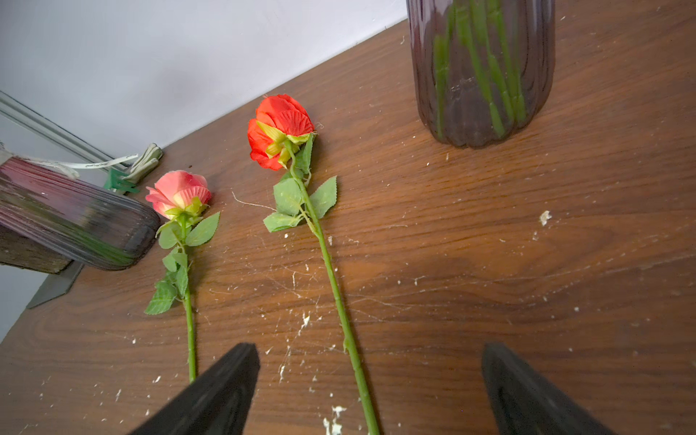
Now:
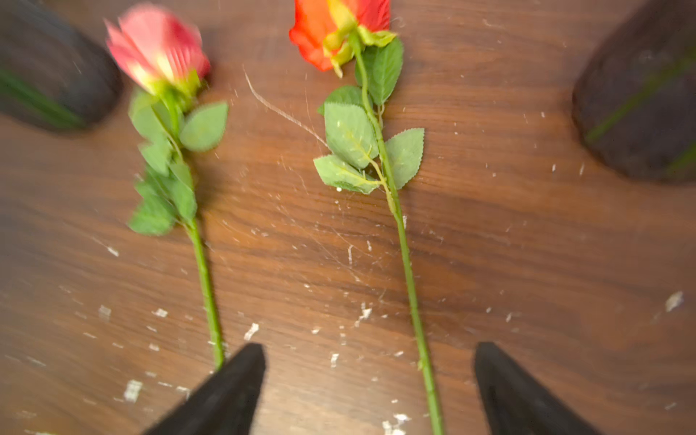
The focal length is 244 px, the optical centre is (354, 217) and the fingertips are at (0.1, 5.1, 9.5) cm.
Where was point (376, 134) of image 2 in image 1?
[301, 189]
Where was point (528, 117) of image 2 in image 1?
[404, 142]
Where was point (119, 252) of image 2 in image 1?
[136, 339]
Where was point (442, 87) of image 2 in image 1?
[348, 148]
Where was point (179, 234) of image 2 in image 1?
[179, 310]
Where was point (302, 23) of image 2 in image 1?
[255, 147]
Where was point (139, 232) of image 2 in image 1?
[150, 315]
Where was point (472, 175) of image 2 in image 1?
[373, 191]
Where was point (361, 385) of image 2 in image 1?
[303, 389]
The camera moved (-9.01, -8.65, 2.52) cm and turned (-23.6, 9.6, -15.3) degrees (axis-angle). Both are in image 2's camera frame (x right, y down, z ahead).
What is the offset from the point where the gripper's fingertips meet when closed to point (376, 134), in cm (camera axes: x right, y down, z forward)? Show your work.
In image 1: (301, 189)
Lens distortion: small
Corrected for the turn = (301, 189) rotated by (23.6, -9.6, 15.3) degrees = (270, 48)
Shift in x = 270 - 376 = -106 px
Pixels from centre = 270 - 354 = -84 px
Depth = (focal length * move right - pixels from centre * move ahead) / shift = (244 * (-9.01) - (-84) * 2.52) / (-106) = (-2198.44 - (-211.68)) / (-106) = -1986.76 / (-106) = 18.7 cm
Right of the camera ≈ 1.6 cm
Down from the camera ≈ -5.9 cm
From the fingertips = (right, down, depth) - fingertips = (1.6, -5.9, 18.7) - (0.1, 5.1, 9.5) = (1.5, -11.0, 9.2) cm
Would closing now pinch that exact spot? no
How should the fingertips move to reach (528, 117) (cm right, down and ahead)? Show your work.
In image 1: (404, 142)
Lens distortion: small
Corrected for the turn = (404, 142) rotated by (23.6, -9.6, 15.3) degrees = (406, 29)
Shift in x = 406 - 528 = -122 px
Pixels from centre = 406 - 354 = 52 px
Depth = (focal length * move right - pixels from centre * move ahead) / shift = (244 * (-9.01) - 52 * 2.52) / (-122) = (-2198.44 - 131.04) / (-122) = -2329.48 / (-122) = 19.1 cm
Right of the camera ≈ 13.5 cm
Down from the camera ≈ -7.3 cm
From the fingertips = (right, down, depth) - fingertips = (13.5, -7.3, 19.1) - (0.1, 5.1, 9.5) = (13.4, -12.4, 9.6) cm
Would closing now pinch that exact spot? no
